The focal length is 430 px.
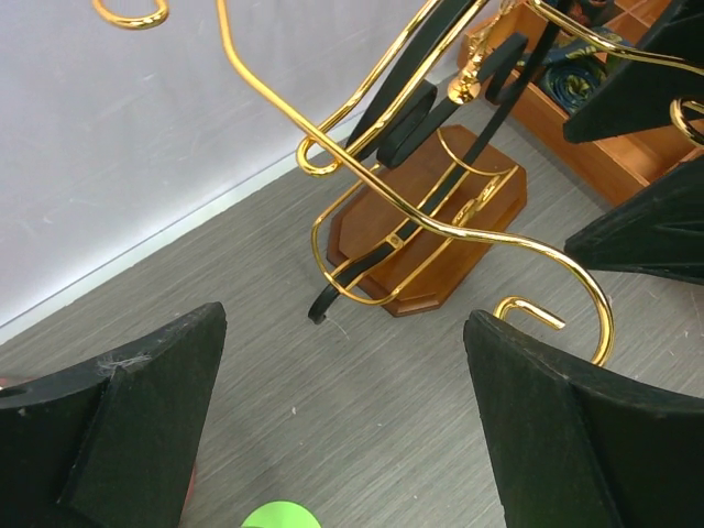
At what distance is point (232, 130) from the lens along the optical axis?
1.355ft

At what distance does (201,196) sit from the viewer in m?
0.46

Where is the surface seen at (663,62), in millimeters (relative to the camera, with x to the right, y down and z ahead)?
(143, -93, 196)

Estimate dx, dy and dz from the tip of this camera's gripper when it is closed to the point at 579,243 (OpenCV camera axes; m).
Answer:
(0.094, -0.026, 0.024)

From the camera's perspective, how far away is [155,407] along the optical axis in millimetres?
97

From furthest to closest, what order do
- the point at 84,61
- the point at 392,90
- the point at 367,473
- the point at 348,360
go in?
the point at 348,360 → the point at 367,473 → the point at 84,61 → the point at 392,90

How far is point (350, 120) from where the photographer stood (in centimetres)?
49.9

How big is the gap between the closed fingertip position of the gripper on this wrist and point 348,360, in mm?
256

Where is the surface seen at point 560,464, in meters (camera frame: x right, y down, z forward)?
(0.041, 0.039, 0.084)

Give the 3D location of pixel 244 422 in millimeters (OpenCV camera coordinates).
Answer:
(-94, 138, 376)

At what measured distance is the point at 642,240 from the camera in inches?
6.27

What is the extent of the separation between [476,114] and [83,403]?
1.661ft

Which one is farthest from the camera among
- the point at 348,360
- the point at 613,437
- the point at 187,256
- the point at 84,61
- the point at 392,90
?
the point at 187,256

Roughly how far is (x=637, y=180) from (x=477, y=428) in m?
0.28

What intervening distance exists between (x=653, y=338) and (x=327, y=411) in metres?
0.31

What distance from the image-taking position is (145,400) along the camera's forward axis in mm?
92

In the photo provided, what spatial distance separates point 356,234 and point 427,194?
8.3 centimetres

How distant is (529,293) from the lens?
16.47 inches

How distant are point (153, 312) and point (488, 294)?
32.4cm

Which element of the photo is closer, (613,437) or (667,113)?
(613,437)

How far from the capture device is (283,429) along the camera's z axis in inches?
14.72

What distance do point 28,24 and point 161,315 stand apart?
249 millimetres

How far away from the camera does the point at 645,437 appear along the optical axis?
61 millimetres

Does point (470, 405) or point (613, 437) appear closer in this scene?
point (613, 437)

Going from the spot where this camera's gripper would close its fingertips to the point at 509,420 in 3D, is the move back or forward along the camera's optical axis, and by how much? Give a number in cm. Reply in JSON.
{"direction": "back", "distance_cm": 3.9}

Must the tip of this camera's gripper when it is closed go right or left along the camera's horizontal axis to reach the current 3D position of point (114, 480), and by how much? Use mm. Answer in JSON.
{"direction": "left", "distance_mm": 43}

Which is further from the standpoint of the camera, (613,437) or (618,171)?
(618,171)
